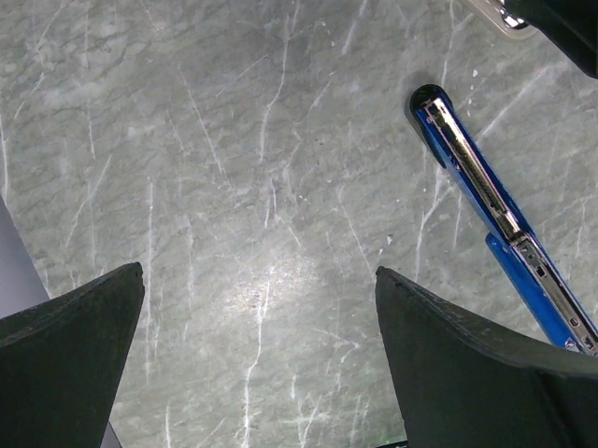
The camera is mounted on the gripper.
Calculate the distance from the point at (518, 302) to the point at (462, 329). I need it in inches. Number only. 12.7
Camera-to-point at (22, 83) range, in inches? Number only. 12.2
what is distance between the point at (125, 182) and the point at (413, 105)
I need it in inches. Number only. 9.3
